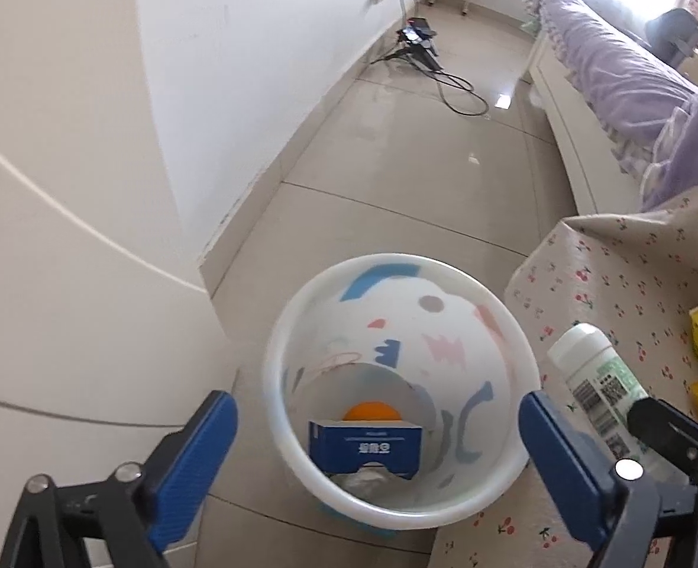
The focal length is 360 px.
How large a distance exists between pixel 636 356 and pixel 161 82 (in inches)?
19.91

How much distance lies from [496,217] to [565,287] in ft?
1.803

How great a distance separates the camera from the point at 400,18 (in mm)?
1308

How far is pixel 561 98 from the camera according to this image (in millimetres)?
928

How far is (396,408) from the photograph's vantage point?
0.380 metres

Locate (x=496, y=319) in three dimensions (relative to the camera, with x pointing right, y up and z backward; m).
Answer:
(0.110, -0.026, -0.255)

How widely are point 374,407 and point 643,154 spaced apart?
0.553 m

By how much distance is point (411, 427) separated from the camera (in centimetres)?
30.6

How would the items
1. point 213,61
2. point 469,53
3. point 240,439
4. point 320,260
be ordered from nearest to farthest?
point 213,61
point 240,439
point 320,260
point 469,53

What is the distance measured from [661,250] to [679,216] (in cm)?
4.3

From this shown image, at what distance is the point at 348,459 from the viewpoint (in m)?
0.295

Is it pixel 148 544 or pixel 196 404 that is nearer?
pixel 148 544

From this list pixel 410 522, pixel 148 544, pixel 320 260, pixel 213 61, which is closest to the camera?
pixel 148 544

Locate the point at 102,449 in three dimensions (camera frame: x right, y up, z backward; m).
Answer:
(-0.161, -0.103, -0.176)

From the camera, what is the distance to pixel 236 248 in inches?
24.46

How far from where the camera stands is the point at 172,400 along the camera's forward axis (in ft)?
0.949

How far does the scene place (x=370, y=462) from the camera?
29.4cm

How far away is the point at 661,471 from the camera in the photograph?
0.319 ft

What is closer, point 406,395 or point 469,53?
point 406,395

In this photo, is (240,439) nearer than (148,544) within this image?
No

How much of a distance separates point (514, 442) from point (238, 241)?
543 mm

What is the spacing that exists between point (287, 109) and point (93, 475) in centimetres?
66.4

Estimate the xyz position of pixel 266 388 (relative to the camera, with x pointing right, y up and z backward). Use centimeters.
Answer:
(-4.7, -5.9, -19.7)
